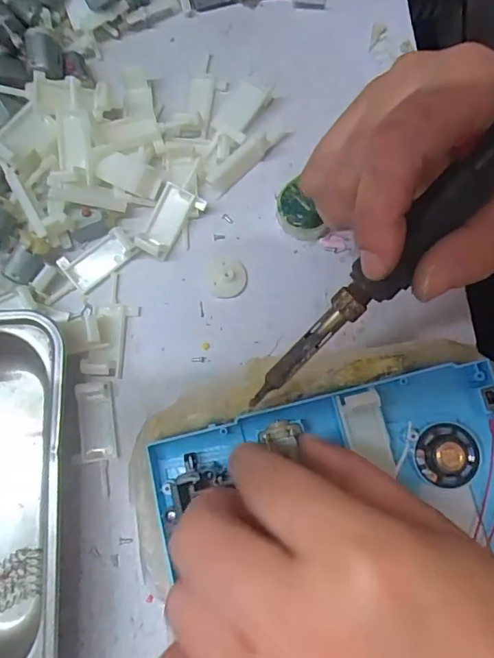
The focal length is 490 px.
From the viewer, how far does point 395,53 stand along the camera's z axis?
31.4 cm

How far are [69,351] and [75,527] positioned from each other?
0.092m

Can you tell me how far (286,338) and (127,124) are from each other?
15.0 centimetres

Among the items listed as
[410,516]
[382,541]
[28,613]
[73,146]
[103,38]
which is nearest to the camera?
[382,541]

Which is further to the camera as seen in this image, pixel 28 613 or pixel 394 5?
pixel 394 5

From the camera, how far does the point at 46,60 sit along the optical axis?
273 millimetres

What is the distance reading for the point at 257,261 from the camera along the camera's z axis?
0.284 metres

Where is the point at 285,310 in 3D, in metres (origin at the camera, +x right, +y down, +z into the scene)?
(0.022, -0.011, 0.279)

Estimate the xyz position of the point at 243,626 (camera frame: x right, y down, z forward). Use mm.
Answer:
(-1, 80, 132)

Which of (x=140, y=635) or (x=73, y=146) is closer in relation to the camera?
(x=140, y=635)

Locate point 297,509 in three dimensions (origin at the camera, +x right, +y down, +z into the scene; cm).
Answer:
(1.5, 5.3, 14.3)

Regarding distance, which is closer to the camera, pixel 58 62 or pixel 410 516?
pixel 410 516

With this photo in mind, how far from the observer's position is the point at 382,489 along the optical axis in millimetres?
171

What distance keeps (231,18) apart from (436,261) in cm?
24.1

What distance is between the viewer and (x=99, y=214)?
0.894 ft

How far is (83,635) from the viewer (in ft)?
0.806

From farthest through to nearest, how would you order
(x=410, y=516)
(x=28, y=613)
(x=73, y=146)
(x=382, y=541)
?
(x=73, y=146) > (x=28, y=613) > (x=410, y=516) > (x=382, y=541)

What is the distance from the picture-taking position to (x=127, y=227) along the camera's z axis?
28.8cm

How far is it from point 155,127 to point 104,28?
87 millimetres

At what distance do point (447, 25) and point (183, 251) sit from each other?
2.026ft

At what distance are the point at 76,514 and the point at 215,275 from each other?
147 mm

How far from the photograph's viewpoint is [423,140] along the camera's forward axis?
0.493 ft

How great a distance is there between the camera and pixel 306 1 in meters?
0.313
